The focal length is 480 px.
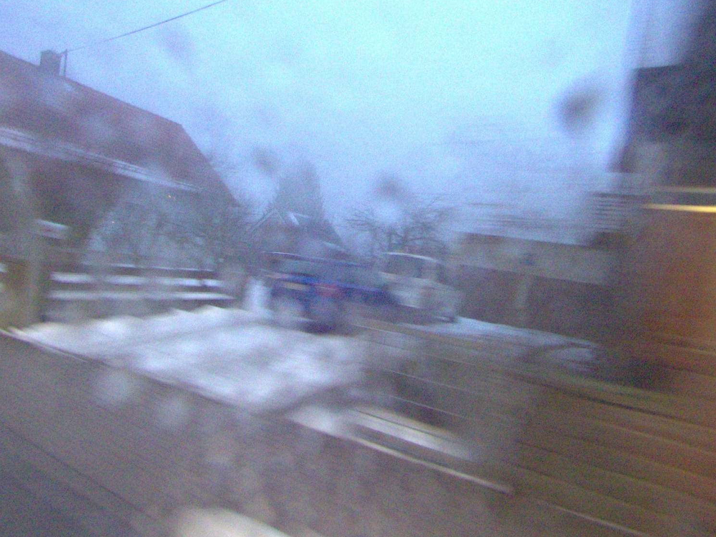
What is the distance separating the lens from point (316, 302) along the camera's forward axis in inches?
345

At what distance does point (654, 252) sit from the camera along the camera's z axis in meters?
3.33

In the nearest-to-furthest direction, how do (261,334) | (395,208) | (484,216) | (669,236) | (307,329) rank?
(669,236)
(484,216)
(261,334)
(307,329)
(395,208)

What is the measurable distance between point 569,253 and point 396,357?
1951mm

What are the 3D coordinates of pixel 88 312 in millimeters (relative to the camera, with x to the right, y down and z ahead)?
(-4055, 645, 6983)

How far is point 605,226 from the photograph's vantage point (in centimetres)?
351

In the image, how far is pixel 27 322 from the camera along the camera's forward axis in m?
6.14

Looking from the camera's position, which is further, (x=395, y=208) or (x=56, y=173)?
(x=395, y=208)

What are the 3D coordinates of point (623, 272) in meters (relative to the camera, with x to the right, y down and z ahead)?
(2.00, 0.03, 3.65)

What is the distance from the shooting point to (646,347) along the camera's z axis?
352 centimetres

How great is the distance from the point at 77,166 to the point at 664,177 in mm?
12671

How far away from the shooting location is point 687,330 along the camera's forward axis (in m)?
3.14

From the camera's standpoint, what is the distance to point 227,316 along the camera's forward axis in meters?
9.55

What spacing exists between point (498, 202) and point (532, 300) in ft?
2.68

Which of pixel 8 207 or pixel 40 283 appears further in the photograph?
pixel 8 207

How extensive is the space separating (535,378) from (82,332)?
616 centimetres

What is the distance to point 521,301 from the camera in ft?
13.2

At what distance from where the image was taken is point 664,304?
327 centimetres

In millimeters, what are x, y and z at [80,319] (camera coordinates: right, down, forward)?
(-4150, 730, 6925)

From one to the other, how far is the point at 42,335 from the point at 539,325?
623 centimetres

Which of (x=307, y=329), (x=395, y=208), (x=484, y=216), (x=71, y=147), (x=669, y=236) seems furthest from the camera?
(x=395, y=208)

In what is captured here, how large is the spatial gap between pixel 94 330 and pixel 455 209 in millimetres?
5714

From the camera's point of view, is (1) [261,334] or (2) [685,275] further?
(1) [261,334]
